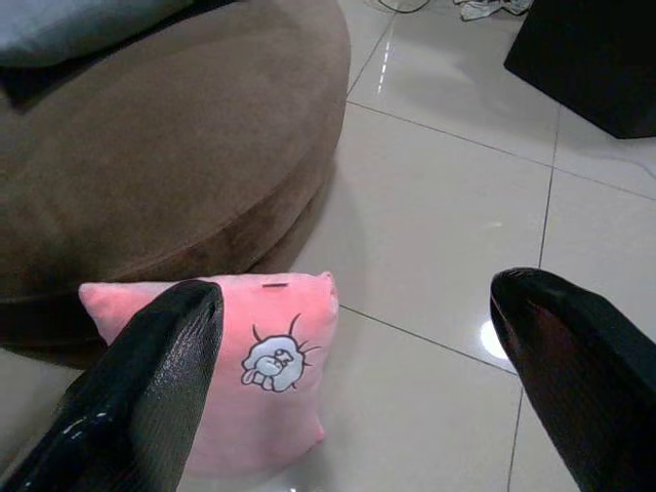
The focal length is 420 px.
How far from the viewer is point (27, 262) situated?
39.8 cm

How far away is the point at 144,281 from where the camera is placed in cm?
44.4

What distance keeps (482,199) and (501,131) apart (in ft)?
0.805

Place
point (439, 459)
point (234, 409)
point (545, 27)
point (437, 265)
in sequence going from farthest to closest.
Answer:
point (545, 27) > point (437, 265) > point (439, 459) > point (234, 409)

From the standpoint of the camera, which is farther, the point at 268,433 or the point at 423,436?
the point at 423,436

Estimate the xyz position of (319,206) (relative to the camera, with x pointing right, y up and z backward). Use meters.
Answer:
(-0.015, 0.083, -0.914)

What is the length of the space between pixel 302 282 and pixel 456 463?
445mm

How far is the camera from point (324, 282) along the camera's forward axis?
459mm

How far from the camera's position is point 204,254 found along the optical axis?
0.492 m

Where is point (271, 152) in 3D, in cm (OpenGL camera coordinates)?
(-6.7, 11.3, -50.5)

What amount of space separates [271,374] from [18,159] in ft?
1.093

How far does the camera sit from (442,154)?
101.9 cm

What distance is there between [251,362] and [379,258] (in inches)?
19.10

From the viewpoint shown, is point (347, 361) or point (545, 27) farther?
point (545, 27)

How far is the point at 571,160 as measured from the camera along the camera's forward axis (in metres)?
1.028

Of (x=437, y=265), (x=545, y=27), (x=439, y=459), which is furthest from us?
(x=545, y=27)

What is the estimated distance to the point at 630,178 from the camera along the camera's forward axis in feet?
3.292

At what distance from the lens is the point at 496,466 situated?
66.3 cm

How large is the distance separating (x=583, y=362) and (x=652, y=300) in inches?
38.92

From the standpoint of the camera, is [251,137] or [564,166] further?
[564,166]

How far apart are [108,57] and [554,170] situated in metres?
0.967

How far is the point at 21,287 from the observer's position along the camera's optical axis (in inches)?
15.96

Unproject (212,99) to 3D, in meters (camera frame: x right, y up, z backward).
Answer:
(-0.130, 0.166, -0.473)
